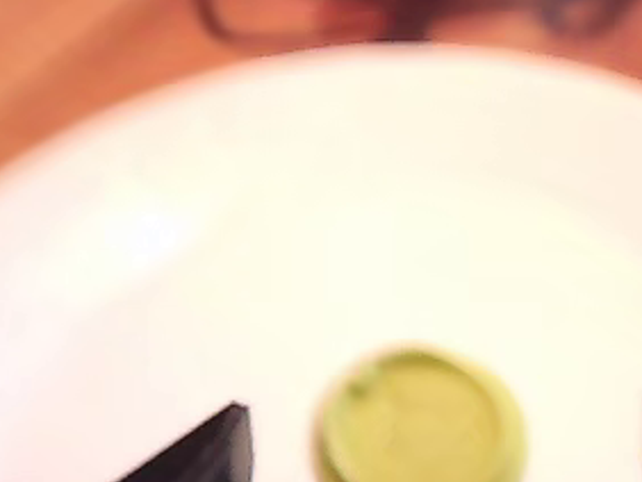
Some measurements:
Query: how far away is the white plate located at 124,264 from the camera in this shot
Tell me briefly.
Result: In this image, the depth of the white plate located at 124,264 is roughly 8.1 inches.
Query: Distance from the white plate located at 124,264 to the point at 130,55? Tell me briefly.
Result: Between the point at 130,55 and the white plate located at 124,264, the distance is 3.3 inches.
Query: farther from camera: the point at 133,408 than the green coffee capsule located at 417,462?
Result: yep
